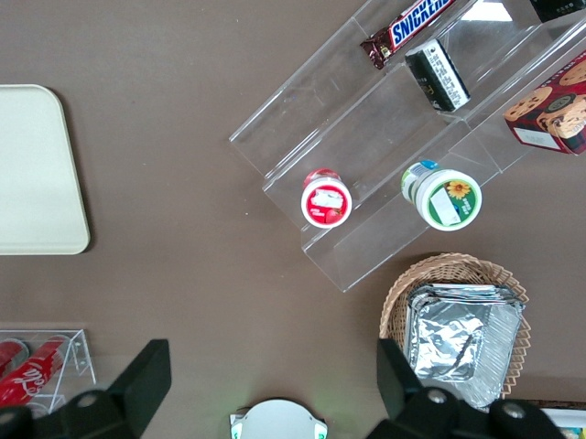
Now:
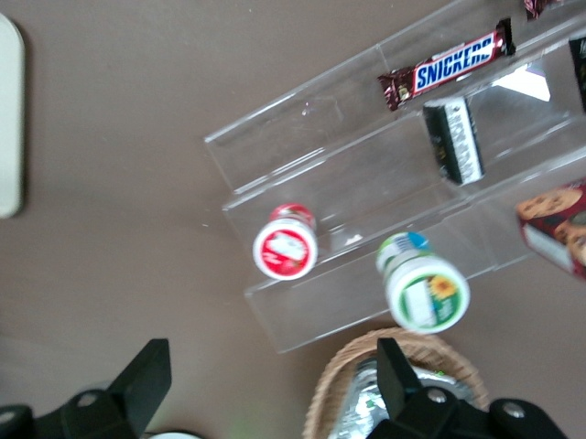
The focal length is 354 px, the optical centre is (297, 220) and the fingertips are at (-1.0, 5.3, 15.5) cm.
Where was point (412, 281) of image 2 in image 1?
[434, 191]
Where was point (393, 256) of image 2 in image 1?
[413, 181]
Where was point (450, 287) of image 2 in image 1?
[464, 187]
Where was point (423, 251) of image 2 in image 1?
[436, 169]
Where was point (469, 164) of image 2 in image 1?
[455, 91]
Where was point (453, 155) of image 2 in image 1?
[440, 88]
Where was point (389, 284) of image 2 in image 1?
[417, 200]
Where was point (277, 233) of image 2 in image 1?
[317, 190]
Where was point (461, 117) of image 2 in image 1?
[439, 55]
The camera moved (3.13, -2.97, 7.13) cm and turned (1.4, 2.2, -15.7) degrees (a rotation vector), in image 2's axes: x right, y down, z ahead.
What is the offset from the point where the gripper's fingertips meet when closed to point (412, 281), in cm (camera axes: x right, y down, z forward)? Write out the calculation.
Same point in image 1: (434, 191)
Lens distortion: small
Corrected for the turn = (434, 191) rotated by (-1.4, -2.2, 15.7) degrees = (420, 236)
Shift in y = 236 − 281 = -45 px
Pixels from centre = 236 − 220 = 16 px
Depth = (focal length × move down − pixels from centre × move ahead) ÷ shift = (354 × (-2.97) − 16 × 7.13) ÷ (-45) = (-1051.38 − 114.08) ÷ (-45) = -1165.46 ÷ (-45) = 25.9 cm
Right of the camera = (x − centre x) × depth ÷ focal length = (412 − 297) × 25.9 ÷ 354 = 8.4 cm
Down from the camera = (y − centre y) × depth ÷ focal length = (281 − 220) × 25.9 ÷ 354 = 4.5 cm
From the fingertips = (right, down, depth) − fingertips = (8.4, 4.5, 25.9) − (-1.0, 5.3, 15.5) = (9.4, -0.8, 10.4) cm
Between the fingers? no
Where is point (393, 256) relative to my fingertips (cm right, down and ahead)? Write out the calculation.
Same point in image 1: (413, 181)
Lens distortion: small
Corrected for the turn = (413, 181) rotated by (-1.4, -2.2, 15.7) degrees = (403, 221)
Shift in y = 221 − 256 = -35 px
Pixels from centre = 221 − 220 = 1 px
Depth = (focal length × move down − pixels from centre × move ahead) ÷ shift = (354 × (-2.97) − 1 × 7.13) ÷ (-35) = (-1051.38 − 7.13) ÷ (-35) = -1058.51 ÷ (-35) = 30.2 cm
Right of the camera = (x − centre x) × depth ÷ focal length = (393 − 297) × 30.2 ÷ 354 = 8.2 cm
Down from the camera = (y − centre y) × depth ÷ focal length = (256 − 220) × 30.2 ÷ 354 = 3.1 cm
From the fingertips = (right, down, depth) − fingertips = (8.2, 3.1, 30.2) − (-1.0, 5.3, 15.5) = (9.2, -2.2, 14.7) cm
Between the fingers? no
